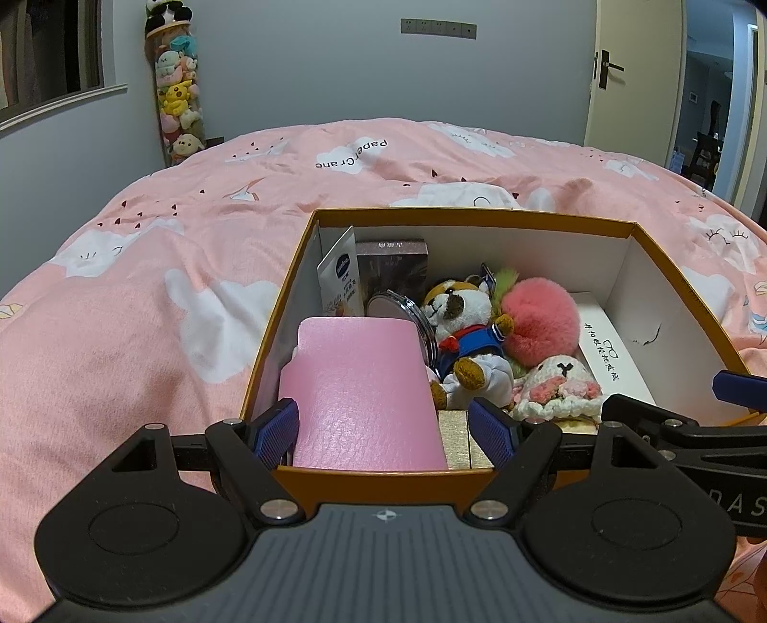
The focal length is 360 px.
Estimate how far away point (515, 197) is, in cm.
50.7
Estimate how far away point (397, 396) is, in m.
0.173
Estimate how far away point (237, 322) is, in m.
0.268
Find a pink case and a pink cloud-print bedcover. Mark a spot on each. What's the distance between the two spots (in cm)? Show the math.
Pink case: pixel (355, 375), depth ≈ 18.1 cm
Pink cloud-print bedcover: pixel (142, 323), depth ≈ 19.2 cm
Difference across the image ≈ 14.4 cm
Depth difference = 19.2 − 18.1 = 1.1 cm
Total distance = √(difference across the image² + depth difference²) = √(14.4² + 1.1²) = 14.4 cm
